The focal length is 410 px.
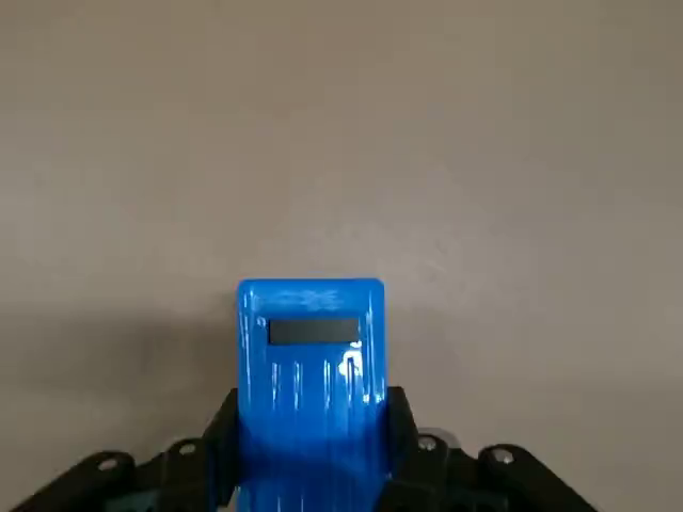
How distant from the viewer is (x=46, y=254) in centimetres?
18.7

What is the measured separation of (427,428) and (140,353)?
0.13 m

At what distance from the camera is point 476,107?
0.700 ft

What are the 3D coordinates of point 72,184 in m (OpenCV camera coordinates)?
(-0.127, -0.035, 0.192)

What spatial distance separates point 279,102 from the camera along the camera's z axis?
20.5cm

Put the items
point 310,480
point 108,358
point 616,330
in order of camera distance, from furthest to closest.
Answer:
1. point 616,330
2. point 108,358
3. point 310,480

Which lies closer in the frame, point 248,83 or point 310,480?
point 310,480

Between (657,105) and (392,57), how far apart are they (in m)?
0.15

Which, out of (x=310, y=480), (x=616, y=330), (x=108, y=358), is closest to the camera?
(x=310, y=480)

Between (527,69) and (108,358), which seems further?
(527,69)

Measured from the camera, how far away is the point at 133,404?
18.2cm

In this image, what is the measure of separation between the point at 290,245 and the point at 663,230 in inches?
7.59

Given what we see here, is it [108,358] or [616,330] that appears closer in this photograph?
[108,358]

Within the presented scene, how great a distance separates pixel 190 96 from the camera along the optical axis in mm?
201

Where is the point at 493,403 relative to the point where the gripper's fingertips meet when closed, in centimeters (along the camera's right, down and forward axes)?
(7.9, 1.4, 3.7)

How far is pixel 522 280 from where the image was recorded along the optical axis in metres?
0.20

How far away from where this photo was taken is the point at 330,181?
0.660 ft

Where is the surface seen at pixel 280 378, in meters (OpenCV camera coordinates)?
(-0.019, 0.037, 0.128)

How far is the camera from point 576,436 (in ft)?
0.64

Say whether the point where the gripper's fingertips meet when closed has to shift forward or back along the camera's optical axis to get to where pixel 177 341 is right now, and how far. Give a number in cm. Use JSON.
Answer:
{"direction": "forward", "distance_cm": 3.1}

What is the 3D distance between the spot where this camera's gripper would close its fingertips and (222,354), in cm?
5.7

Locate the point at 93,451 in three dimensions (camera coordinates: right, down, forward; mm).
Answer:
(-108, 84, 178)

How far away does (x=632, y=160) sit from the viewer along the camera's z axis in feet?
0.71

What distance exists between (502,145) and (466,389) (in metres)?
0.12

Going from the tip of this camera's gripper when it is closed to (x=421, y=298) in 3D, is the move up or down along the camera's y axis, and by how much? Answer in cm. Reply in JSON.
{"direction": "up", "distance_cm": 3.6}

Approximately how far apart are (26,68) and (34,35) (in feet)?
0.06

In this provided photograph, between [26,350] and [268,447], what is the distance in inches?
5.15
